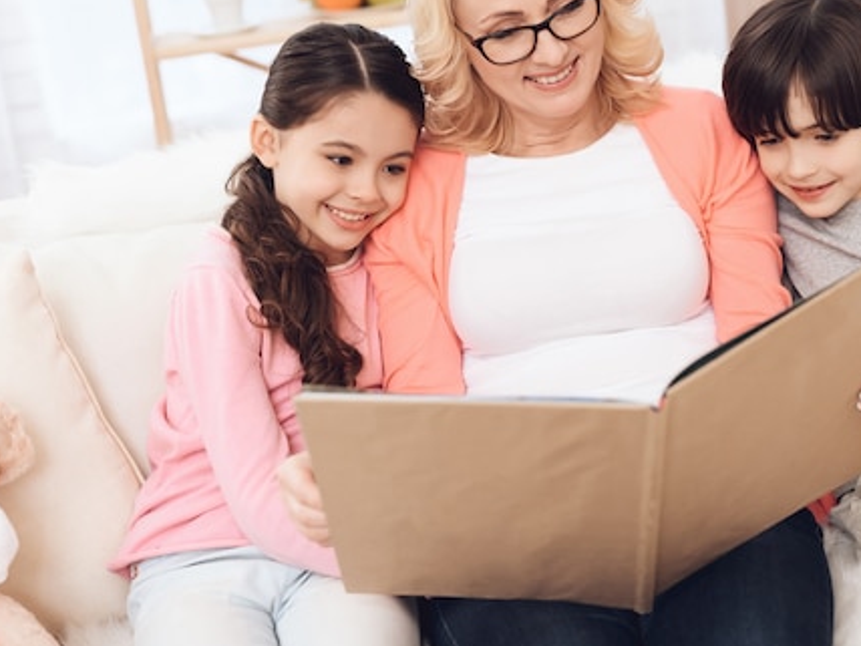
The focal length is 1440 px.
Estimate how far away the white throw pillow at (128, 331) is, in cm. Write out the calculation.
Edges: (210, 224), (144, 470)
True size ≈ 30.1 cm
Size in pixels = √((210 − 144)² + (470 − 224)²) = 255 px
Depth = focal length × true size / size in pixels = 1440 × 30.1 / 255 = 170.0 cm
